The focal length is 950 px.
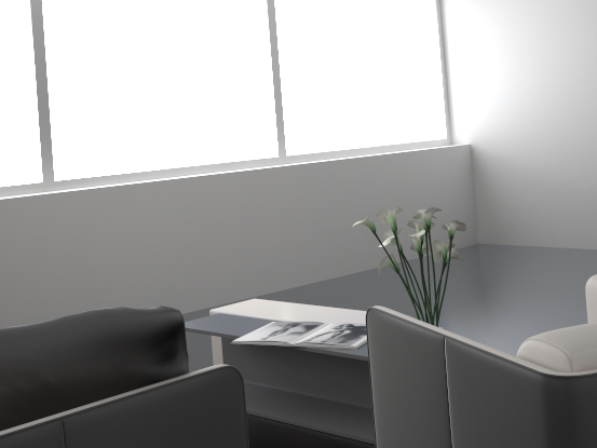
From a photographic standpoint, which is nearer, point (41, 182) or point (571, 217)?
point (41, 182)

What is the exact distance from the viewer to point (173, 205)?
20.2ft

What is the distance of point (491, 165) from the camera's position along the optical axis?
8225mm

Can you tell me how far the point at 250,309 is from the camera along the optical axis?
456 cm

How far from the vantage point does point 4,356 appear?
1.97m

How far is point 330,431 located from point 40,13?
3303mm

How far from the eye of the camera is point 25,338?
1.98 m

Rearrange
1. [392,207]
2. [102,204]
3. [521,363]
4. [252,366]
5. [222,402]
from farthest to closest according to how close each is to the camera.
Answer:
1. [392,207]
2. [102,204]
3. [252,366]
4. [222,402]
5. [521,363]

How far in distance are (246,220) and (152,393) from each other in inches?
182

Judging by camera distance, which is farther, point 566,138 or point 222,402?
point 566,138

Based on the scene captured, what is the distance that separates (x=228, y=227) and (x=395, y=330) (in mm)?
4045

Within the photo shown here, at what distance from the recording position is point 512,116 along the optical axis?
801 centimetres

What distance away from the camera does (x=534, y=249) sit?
785 cm

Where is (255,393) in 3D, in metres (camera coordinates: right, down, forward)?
(-0.19, 0.73, 4.25)

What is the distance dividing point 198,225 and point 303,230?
97 centimetres

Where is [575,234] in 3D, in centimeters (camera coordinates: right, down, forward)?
(222, 7, 775)

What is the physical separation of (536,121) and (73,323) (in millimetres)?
6439

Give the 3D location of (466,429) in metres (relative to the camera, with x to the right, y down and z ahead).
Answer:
(0.37, 0.45, 2.19)

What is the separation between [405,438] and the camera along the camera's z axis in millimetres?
2515

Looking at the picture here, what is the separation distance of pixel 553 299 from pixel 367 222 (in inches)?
94.3

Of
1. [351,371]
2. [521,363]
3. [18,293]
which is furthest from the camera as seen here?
[18,293]

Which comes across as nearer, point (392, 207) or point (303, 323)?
point (303, 323)

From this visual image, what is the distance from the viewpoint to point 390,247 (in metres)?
7.63
